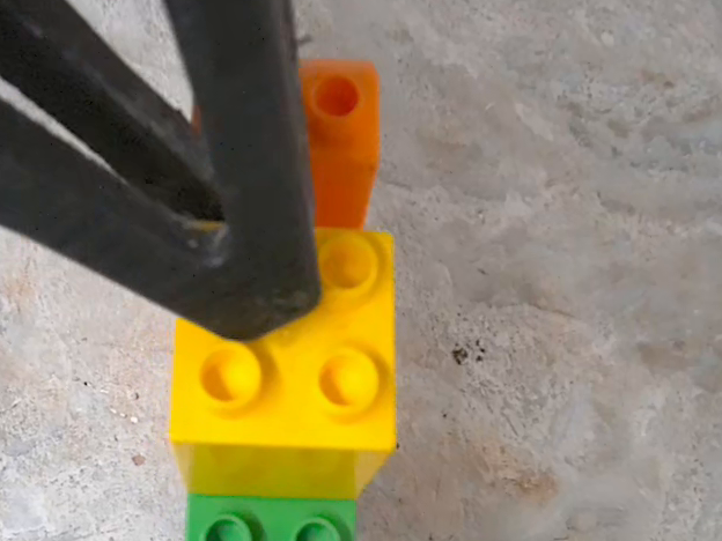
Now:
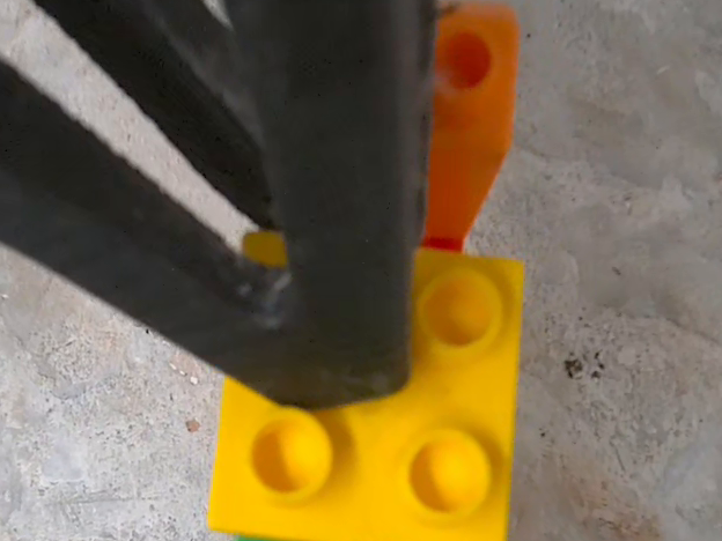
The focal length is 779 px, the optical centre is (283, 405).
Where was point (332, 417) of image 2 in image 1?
[260, 347]
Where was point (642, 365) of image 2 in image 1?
[516, 345]
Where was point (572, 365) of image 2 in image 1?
[458, 354]
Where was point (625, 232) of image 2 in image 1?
[484, 239]
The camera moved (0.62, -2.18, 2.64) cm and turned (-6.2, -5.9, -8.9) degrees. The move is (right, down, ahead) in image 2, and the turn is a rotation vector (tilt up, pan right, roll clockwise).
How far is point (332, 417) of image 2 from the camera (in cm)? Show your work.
In image 1: (260, 347)
Lens distortion: small
Without the rotation = (260, 347) rotated by (6.2, 5.9, 8.9) degrees = (356, 265)
Disparity in y = 265 - 417 = -152 px
Pixels from centre = 265 - 405 = -140 px
Depth = (focal length * move down - pixels from centre * move ahead) / disparity = (779 * (-2.18) - (-140) * 2.64) / (-152) = (-1698.22 - (-369.6)) / (-152) = -1328.62 / (-152) = 8.7 cm
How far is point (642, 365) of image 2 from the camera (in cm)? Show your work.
In image 1: (516, 345)
Lens distortion: small
Without the rotation = (516, 345) rotated by (6.2, 5.9, 8.9) degrees = (623, 301)
Disparity in y = 301 - 365 = -64 px
Pixels from centre = 301 - 405 = -104 px
Depth = (focal length * move down - pixels from centre * move ahead) / disparity = (779 * (-2.18) - (-104) * 2.64) / (-64) = (-1698.22 - (-274.56)) / (-64) = -1423.66 / (-64) = 22.2 cm
